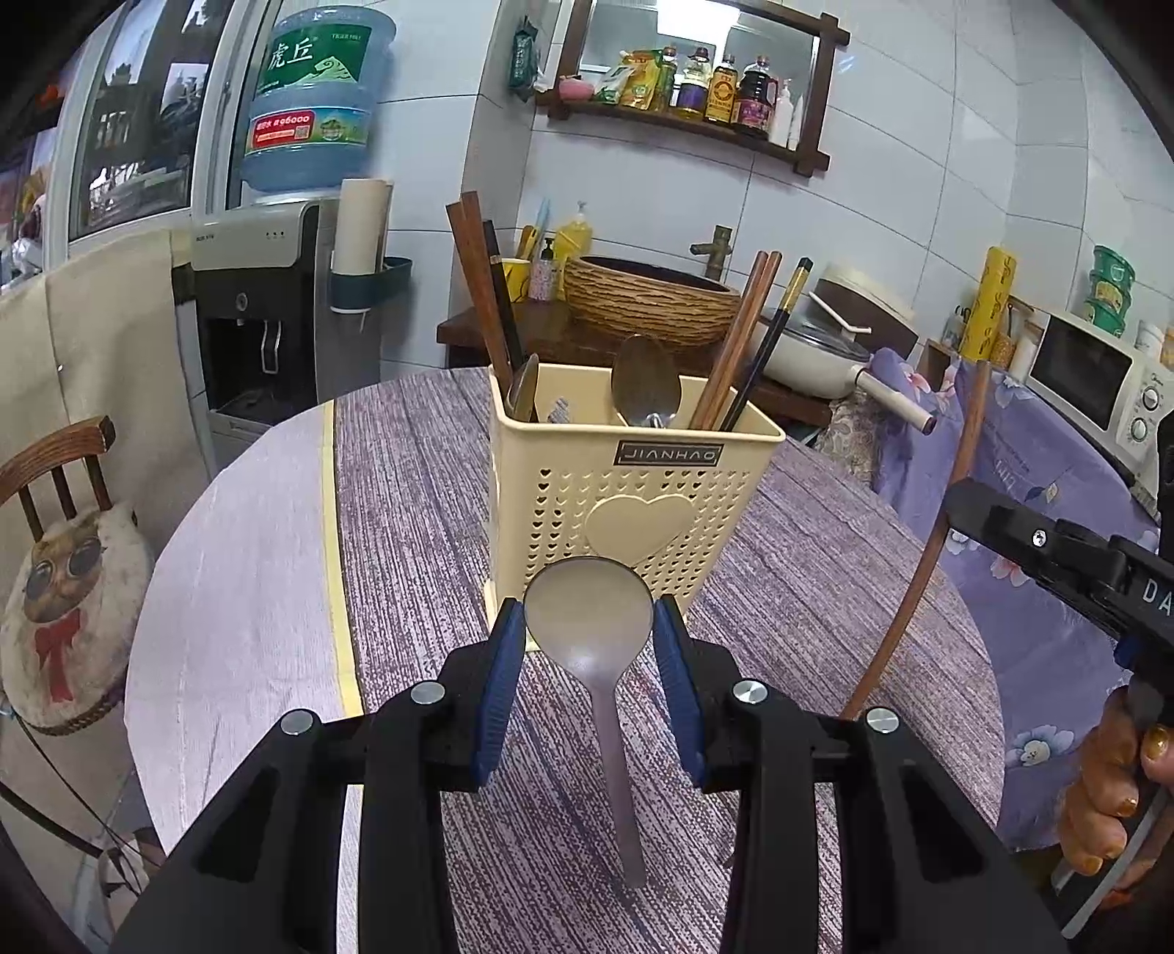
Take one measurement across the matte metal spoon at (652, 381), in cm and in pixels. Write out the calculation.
Real span ≈ 3.7 cm
Endpoints: (610, 381), (680, 381)
Span in the image = 680 - 610 = 70 px
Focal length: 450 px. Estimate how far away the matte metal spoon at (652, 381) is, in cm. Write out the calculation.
Depth = focal length · real span / span in the image = 450 · 3.7 / 70 = 23.8 cm
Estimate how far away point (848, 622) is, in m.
0.32
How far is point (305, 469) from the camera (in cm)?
35.2
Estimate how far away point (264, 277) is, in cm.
53.6
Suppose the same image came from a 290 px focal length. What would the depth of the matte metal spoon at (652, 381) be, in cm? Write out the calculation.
Depth = focal length · real span / span in the image = 290 · 3.7 / 70 = 15.3 cm
